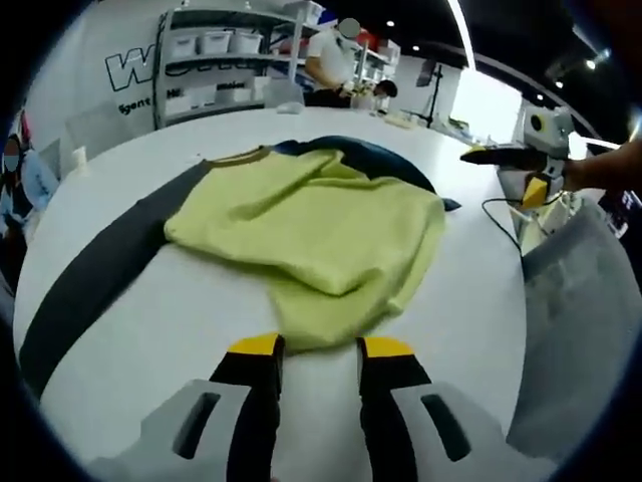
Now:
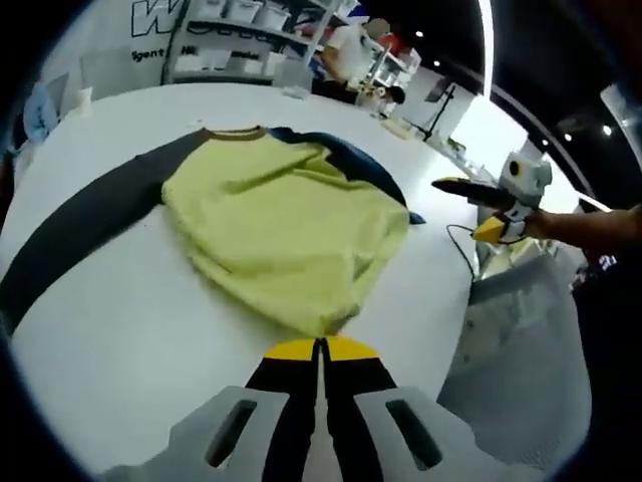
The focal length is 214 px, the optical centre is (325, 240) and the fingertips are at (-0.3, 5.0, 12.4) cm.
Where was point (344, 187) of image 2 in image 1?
[367, 187]
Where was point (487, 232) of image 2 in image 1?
[534, 195]
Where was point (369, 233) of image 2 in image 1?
[407, 228]
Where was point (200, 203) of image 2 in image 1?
[213, 234]
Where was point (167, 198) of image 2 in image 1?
[174, 236]
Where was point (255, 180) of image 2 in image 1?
[270, 199]
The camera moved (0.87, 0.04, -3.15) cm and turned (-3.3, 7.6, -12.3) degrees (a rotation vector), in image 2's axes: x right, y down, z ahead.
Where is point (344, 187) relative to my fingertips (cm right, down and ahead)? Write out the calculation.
In image 1: (367, 187)
Lens distortion: small
Corrected for the turn = (367, 187) rotated by (3.3, -7.6, 12.3) degrees = (350, 182)
Shift in x = 350 - 344 = 6 px, too small to triangulate
Estimated depth ≈ 33.3 cm
Right of the camera ≈ 3.1 cm
Down from the camera ≈ -8.5 cm
From the fingertips = (right, down, depth) - fingertips = (3.1, -8.5, 33.3) - (-0.3, 5.0, 12.4) = (3.4, -13.5, 20.9) cm
Between the fingers? no
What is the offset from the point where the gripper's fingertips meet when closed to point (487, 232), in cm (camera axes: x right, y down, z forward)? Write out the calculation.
In image 1: (534, 195)
Lens distortion: too large to triangulate
Estimated depth ≈ 19.1 cm
Right of the camera ≈ 18.4 cm
Down from the camera ≈ -0.9 cm
From the fingertips = (right, down, depth) - fingertips = (18.4, -0.9, 19.1) - (-0.3, 5.0, 12.4) = (18.7, -5.9, 6.7) cm
Between the fingers? no
